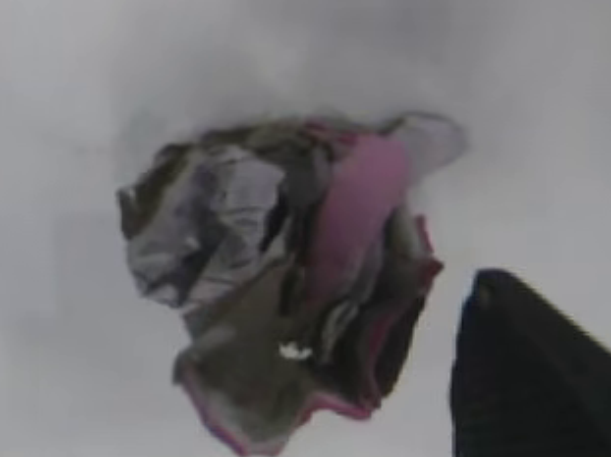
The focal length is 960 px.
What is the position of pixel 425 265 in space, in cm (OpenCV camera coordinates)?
(1.5, 0.5, 12.9)

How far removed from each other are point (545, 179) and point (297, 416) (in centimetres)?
5.1

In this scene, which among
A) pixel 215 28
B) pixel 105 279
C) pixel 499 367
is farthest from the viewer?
pixel 105 279

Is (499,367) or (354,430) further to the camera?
(354,430)

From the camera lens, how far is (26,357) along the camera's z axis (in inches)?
6.12

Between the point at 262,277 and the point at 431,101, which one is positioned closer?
the point at 262,277

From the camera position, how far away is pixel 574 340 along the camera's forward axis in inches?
4.06

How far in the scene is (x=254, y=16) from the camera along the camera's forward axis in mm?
127

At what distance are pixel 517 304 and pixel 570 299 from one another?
4.6cm

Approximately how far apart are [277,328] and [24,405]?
6.5 centimetres

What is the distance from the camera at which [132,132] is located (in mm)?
135

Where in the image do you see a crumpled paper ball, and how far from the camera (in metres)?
(291, 267), 0.119 metres

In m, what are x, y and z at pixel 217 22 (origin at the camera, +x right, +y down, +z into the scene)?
(-0.012, -0.028, 0.127)

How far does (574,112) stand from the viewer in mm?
136

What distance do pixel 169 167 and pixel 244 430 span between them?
34 millimetres

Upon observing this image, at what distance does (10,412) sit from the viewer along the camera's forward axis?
16.1 centimetres

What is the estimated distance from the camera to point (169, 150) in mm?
132

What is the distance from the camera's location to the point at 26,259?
14.6cm
